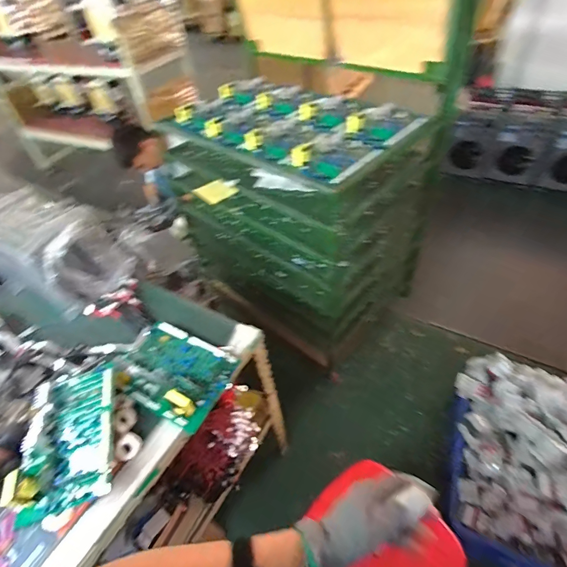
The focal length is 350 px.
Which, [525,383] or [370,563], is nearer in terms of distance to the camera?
[370,563]

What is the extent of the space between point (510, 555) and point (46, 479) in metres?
1.187

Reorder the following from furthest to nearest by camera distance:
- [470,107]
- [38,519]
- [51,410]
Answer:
[470,107]
[51,410]
[38,519]

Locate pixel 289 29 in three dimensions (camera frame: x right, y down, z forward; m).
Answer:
(0.022, -0.901, 1.259)

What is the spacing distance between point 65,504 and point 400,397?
3.877 ft

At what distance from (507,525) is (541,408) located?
34.7 cm

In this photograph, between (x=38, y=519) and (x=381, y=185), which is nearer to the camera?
(x=38, y=519)

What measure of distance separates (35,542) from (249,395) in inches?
23.69

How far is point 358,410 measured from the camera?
143.0 cm

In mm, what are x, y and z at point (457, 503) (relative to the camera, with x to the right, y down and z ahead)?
(531, 671, 1082)

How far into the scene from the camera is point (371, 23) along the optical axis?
1074mm

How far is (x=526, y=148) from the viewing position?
7.424 ft

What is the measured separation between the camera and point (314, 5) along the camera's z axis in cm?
116.8

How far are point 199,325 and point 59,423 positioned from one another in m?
0.348

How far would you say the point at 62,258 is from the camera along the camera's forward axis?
2.604 feet

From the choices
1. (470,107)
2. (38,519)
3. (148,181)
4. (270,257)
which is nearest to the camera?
(38,519)

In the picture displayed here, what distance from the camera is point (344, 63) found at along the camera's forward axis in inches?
47.51

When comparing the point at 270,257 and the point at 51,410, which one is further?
the point at 270,257

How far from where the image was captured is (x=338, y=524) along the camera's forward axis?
1.142 ft

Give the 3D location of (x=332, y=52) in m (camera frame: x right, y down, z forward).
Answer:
(0.168, -0.792, 1.217)

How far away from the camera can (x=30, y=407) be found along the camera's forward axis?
0.689 meters

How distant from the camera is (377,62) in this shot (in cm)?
111.3

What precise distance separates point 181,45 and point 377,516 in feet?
8.163
